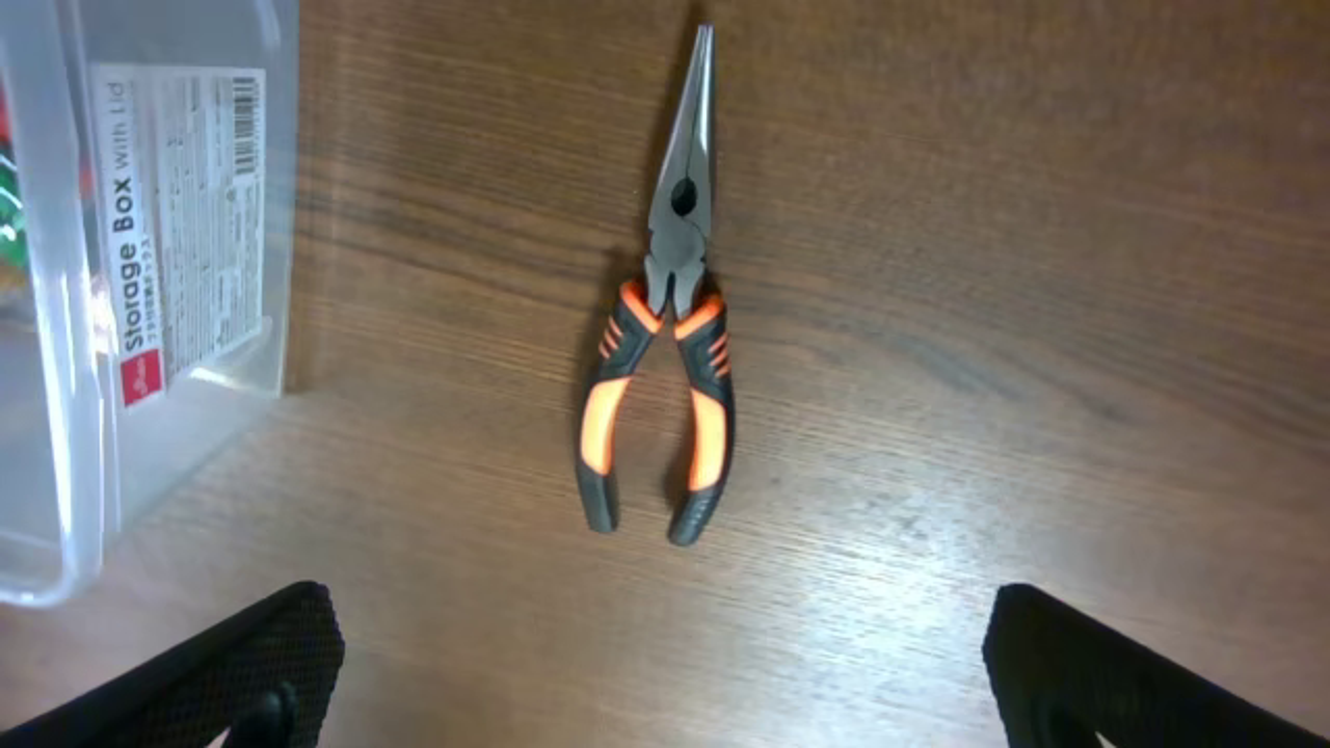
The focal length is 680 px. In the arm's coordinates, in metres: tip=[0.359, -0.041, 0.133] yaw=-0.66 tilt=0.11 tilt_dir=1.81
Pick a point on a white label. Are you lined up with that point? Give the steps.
White label: at (177, 113)
Going straight down, the gripper lands at: (696, 343)
Offset right in the image ~ -0.124 m
Offset up in the image ~ 0.067 m
Image right, in the arm's axes = (cos(yaw), sin(yaw)) = (cos(-0.66), sin(-0.66)) = (0.790, -0.613)
Image up, in the arm's axes = (-sin(yaw), cos(yaw)) = (0.613, 0.790)
Move = offset right * image right + offset up * image up = -0.124 * (0.790, -0.613) + 0.067 * (0.613, 0.790) = (-0.057, 0.129) m
Goal = tip + move = (0.359, -0.041) + (-0.057, 0.129) = (0.302, 0.088) m
Distance to move = sqrt((-0.057)**2 + 0.129**2) = 0.141 m
Lined up (within 0.02 m)? 0.141 >= 0.02, so no
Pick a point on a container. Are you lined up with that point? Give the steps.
Container: at (146, 82)
Going straight down, the gripper lands at: (696, 343)
Offset right in the image ~ -0.123 m
Offset up in the image ~ 0.073 m
Image right, in the arm's axes = (cos(yaw), sin(yaw)) = (cos(-0.66), sin(-0.66)) = (0.790, -0.613)
Image up, in the arm's axes = (-sin(yaw), cos(yaw)) = (0.613, 0.790)
Move = offset right * image right + offset up * image up = -0.123 * (0.790, -0.613) + 0.073 * (0.613, 0.790) = (-0.052, 0.133) m
Goal = tip + move = (0.359, -0.041) + (-0.052, 0.133) = (0.307, 0.092) m
Distance to move = sqrt((-0.052)**2 + 0.133**2) = 0.143 m
Lined up (within 0.02 m)? 0.143 >= 0.02, so no
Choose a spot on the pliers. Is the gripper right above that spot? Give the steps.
Pliers: at (676, 283)
Going straight down, the gripper lands at: (696, 343)
Offset right in the image ~ -0.006 m
Offset up in the image ~ 0.018 m
Image right, in the arm's axes = (cos(yaw), sin(yaw)) = (cos(-0.66), sin(-0.66)) = (0.790, -0.613)
Image up, in the arm's axes = (-sin(yaw), cos(yaw)) = (0.613, 0.790)
Move = offset right * image right + offset up * image up = -0.006 * (0.790, -0.613) + 0.018 * (0.613, 0.790) = (0.006, 0.018) m
Goal = tip + move = (0.359, -0.041) + (0.006, 0.018) = (0.365, -0.023) m
Distance to move = sqrt(0.006**2 + 0.018**2) = 0.019 m
Lined up (within 0.02 m)? 0.019 < 0.02, so yes
